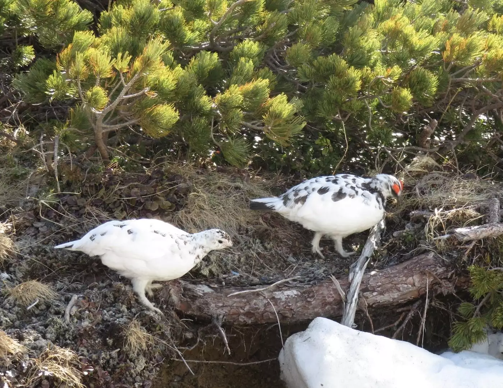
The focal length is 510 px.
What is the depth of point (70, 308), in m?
2.506
